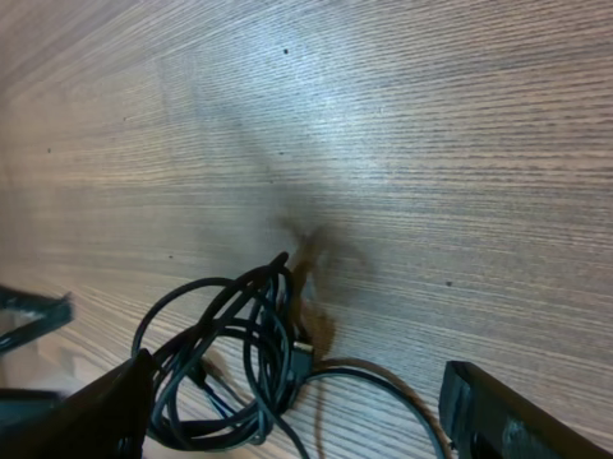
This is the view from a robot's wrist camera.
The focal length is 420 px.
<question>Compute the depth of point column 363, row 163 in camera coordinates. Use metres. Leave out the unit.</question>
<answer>0.238</answer>
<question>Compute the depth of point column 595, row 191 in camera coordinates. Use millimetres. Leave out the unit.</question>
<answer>176</answer>
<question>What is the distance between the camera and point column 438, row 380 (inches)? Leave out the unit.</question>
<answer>9.5</answer>
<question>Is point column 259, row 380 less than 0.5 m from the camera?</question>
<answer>Yes</answer>
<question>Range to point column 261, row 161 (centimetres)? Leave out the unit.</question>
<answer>28.2</answer>
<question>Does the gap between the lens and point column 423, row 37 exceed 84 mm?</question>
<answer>Yes</answer>
